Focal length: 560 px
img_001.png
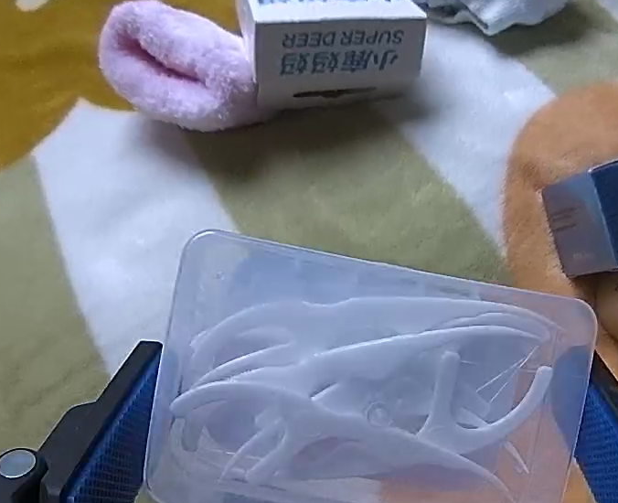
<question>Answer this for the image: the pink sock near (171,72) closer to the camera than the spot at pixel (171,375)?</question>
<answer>No</answer>
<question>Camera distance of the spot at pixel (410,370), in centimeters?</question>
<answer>10.7</answer>
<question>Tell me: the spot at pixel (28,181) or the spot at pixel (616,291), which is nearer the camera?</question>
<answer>spot at pixel (616,291)</answer>
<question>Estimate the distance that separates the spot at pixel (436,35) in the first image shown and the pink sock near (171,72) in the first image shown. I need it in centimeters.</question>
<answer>11.9</answer>
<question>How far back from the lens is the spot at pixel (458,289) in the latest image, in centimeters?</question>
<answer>10.9</answer>
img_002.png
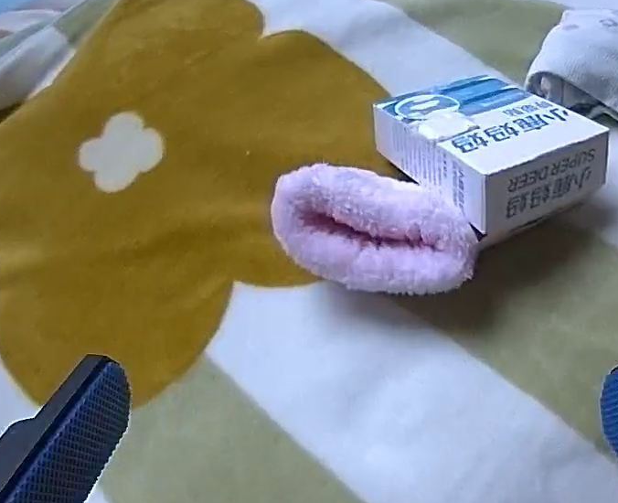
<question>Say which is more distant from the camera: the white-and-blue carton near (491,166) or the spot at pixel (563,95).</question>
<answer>spot at pixel (563,95)</answer>
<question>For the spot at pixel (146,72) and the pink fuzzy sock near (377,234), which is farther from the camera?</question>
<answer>spot at pixel (146,72)</answer>
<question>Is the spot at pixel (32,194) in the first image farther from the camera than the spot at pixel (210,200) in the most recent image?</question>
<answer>No</answer>
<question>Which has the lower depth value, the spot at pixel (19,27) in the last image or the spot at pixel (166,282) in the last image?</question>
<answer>spot at pixel (166,282) in the last image</answer>
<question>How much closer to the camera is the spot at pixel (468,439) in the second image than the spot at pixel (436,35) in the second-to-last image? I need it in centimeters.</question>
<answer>5.3</answer>
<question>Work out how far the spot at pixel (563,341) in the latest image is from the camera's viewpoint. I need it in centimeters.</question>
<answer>19.2</answer>
